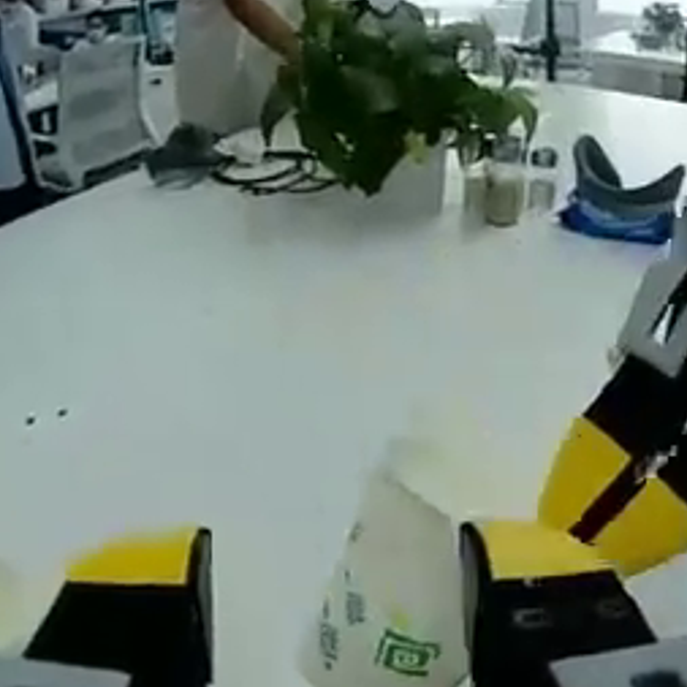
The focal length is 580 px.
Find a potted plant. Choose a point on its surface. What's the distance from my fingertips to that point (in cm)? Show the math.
Where the fingertips would meet: at (321, 483), depth ~ 12.4 cm
Potted plant: at (378, 96), depth ~ 70.7 cm
Ahead = object depth - fingertip depth = 70.7 - 12.4 = 58.3 cm
Right of the fingertips ~ 6.1 cm
Down from the fingertips ~ -25.9 cm
Straight-line distance = sqrt(ahead**2 + right**2 + down**2) = sqrt(58.3**2 + 6.1**2 + (-25.9)**2) = 64.1 cm
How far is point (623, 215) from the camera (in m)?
0.729
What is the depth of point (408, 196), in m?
0.852
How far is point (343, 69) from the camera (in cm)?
71.3
